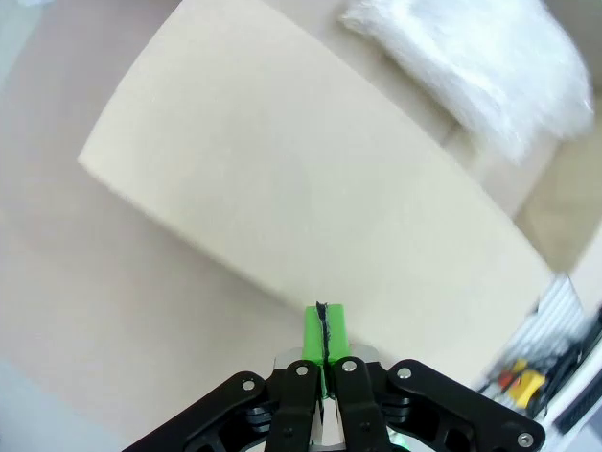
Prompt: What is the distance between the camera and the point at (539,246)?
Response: About 279 mm.

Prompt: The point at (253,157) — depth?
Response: About 178 mm.

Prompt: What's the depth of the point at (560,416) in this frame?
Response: About 606 mm.

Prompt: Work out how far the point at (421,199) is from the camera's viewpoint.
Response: About 201 mm.

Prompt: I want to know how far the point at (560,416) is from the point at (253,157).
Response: About 959 mm.

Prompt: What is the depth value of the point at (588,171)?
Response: About 263 mm.

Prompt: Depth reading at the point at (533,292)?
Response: About 239 mm.

